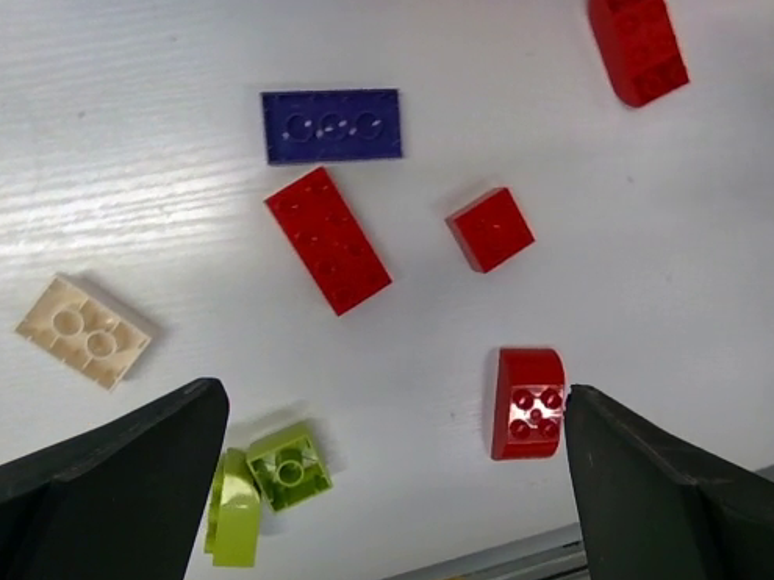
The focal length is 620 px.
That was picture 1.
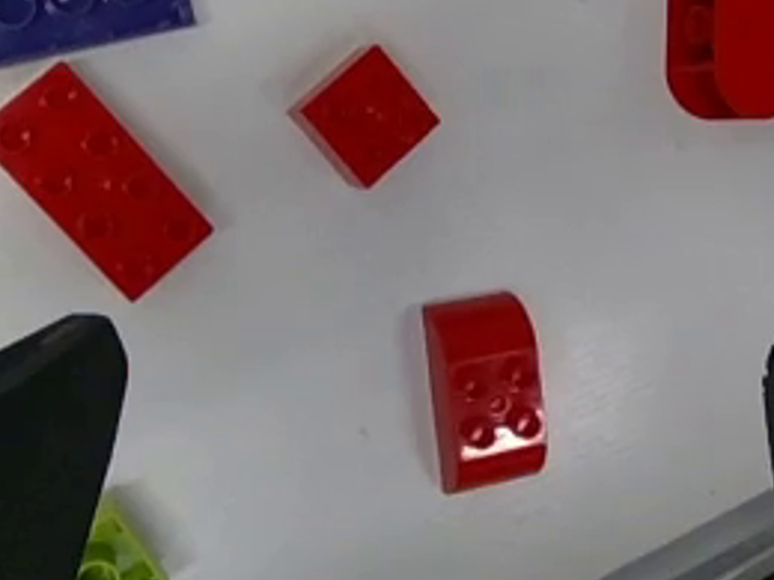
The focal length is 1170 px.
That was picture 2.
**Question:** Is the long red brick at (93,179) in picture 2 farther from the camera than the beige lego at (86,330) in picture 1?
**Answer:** yes

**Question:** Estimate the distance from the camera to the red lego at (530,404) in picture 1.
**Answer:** 13 in

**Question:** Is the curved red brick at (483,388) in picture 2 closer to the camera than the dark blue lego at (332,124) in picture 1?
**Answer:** no

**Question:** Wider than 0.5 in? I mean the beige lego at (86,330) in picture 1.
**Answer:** yes

